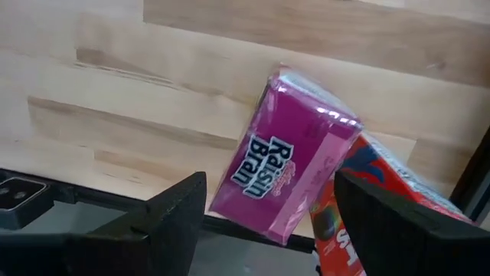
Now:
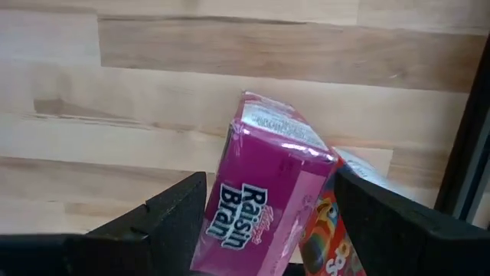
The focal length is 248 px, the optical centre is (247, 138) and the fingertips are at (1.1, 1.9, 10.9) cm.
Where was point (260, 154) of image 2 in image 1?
[292, 112]
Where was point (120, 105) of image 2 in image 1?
[156, 62]
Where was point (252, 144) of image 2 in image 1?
[286, 101]
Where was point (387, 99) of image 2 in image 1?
[419, 88]
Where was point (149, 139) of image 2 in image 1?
[179, 99]
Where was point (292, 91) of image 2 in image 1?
[323, 69]
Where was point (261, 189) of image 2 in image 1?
[288, 145]
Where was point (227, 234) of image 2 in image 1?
[249, 182]
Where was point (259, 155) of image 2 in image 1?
[291, 112]
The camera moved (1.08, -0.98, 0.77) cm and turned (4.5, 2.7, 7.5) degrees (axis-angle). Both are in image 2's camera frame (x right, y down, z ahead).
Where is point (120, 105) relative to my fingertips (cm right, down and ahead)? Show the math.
Same point in image 1: (156, 62)
Lens distortion: small
Corrected for the turn = (156, 62) rotated by (-4.5, -2.7, -7.5) degrees = (136, 95)
Parallax in x = 136 - 120 = 16 px
Pixels from centre = 136 - 247 = -111 px
Depth = (focal length · move right - pixels from centre · move ahead) / parallax = (248 · 1.08 - (-111) · 0.77) / 16 = (267.84 - (-85.47)) / 16 = 353.31 / 16 = 22.1 cm
Right of the camera = (x - centre x) · depth / focal length = (120 - 247) · 22.1 / 248 = -11.3 cm
Down from the camera = (y - centre y) · depth / focal length = (105 - 138) · 22.1 / 248 = -2.9 cm
Offset = (right, down, depth) - fingertips = (-11.3, -2.9, 22.1) - (1.1, 1.9, 10.9) = (-12.4, -4.8, 11.2) cm
Would closing now pinch that exact spot? no
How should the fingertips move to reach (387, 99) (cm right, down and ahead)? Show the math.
Same point in image 1: (419, 88)
Lens distortion: small
Corrected for the turn = (419, 88) rotated by (-4.5, -2.7, -7.5) degrees = (393, 89)
Parallax in y = 89 - 99 = -10 px
Pixels from centre = 89 - 138 = -49 px
Depth = (focal length · move down - pixels from centre · move ahead) / parallax = (248 · (-0.98) - (-49) · 0.77) / (-10) = (-243.04 - (-37.73)) / (-10) = -205.31 / (-10) = 20.5 cm
Right of the camera = (x - centre x) · depth / focal length = (387 - 247) · 20.5 / 248 = 11.6 cm
Down from the camera = (y - centre y) · depth / focal length = (99 - 138) · 20.5 / 248 = -3.2 cm
Offset = (right, down, depth) - fingertips = (11.6, -3.2, 20.5) - (1.1, 1.9, 10.9) = (10.5, -5.1, 9.6) cm
Would closing now pinch that exact spot? no
